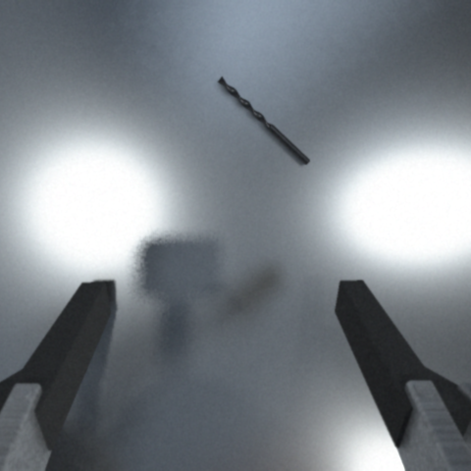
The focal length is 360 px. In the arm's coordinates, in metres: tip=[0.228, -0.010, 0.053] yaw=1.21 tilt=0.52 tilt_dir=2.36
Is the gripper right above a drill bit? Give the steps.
Drill bit: pixel (269, 126)
Where the gripper would land: (209, 287)
Offset right in the picture: about 0.031 m
Offset up in the picture: about 0.080 m
Picture right, in the arm's axes = (cos(yaw), sin(yaw)) = (cos(1.21), sin(1.21)) = (0.353, 0.936)
Picture up, in the arm's axes = (-sin(yaw), cos(yaw)) = (-0.936, 0.353)
Move = offset right * picture right + offset up * picture up = 0.031 * (0.353, 0.936) + 0.080 * (-0.936, 0.353) = (-0.064, 0.057) m
Target = tip + move = (0.228, -0.010) + (-0.064, 0.057) = (0.164, 0.047) m
Distance to move = sqrt((-0.064)^2 + 0.057^2) = 0.086 m
Lined up (within 0.02 m)? 0.086 >= 0.02, so no
